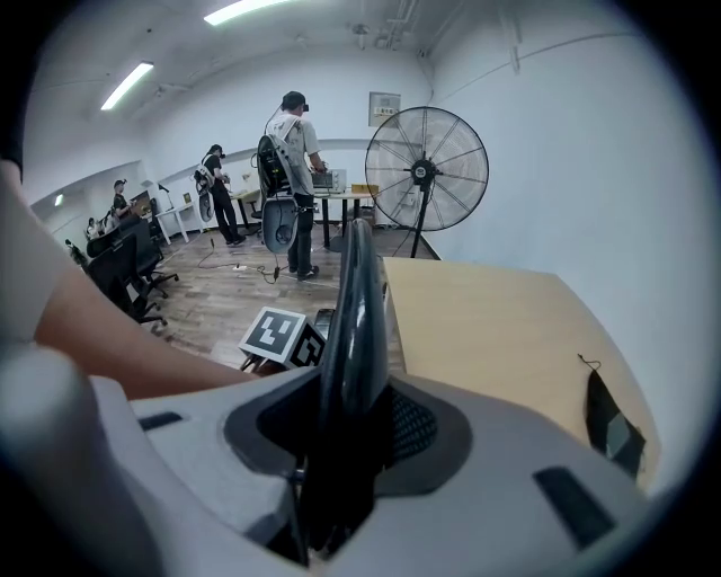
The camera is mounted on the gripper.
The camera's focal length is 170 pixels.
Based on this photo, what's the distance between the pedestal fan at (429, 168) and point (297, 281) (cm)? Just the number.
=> 154.6
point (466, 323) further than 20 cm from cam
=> yes
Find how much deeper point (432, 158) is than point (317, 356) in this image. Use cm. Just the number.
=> 63.9
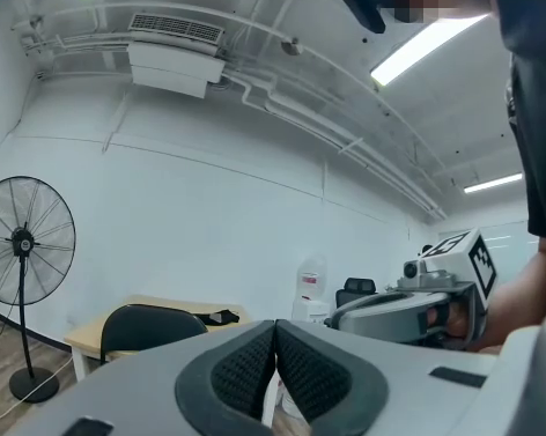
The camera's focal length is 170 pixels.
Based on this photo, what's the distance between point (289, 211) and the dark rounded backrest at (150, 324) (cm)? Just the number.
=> 185.7
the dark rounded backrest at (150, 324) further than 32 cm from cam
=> yes
